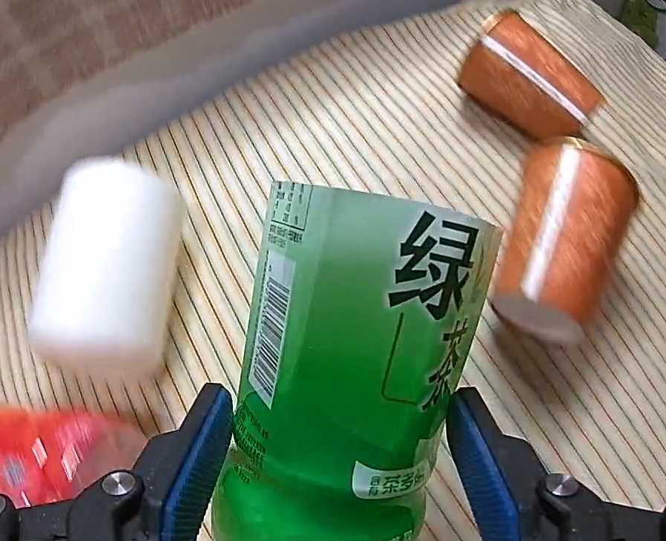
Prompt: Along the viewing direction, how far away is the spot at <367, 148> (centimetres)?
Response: 28

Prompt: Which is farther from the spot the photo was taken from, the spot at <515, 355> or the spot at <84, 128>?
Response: spot at <84, 128>

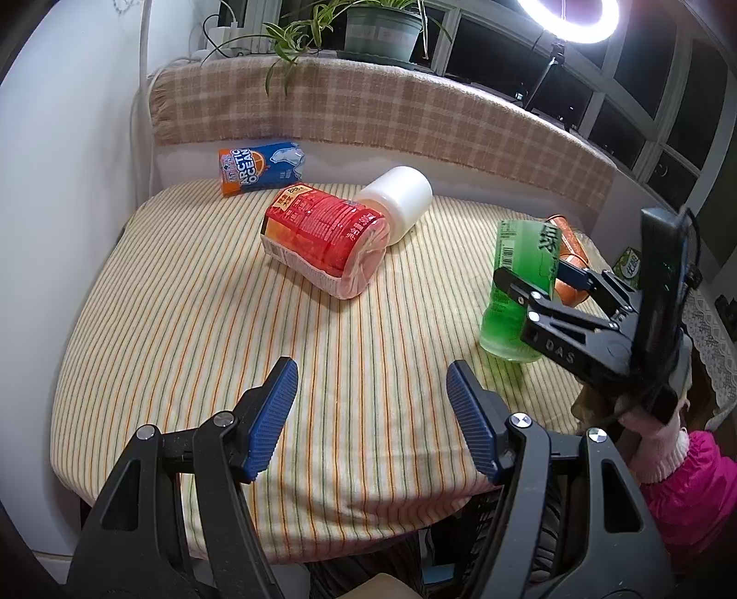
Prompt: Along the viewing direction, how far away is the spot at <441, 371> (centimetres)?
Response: 23

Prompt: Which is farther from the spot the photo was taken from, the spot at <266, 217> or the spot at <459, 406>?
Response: spot at <266, 217>

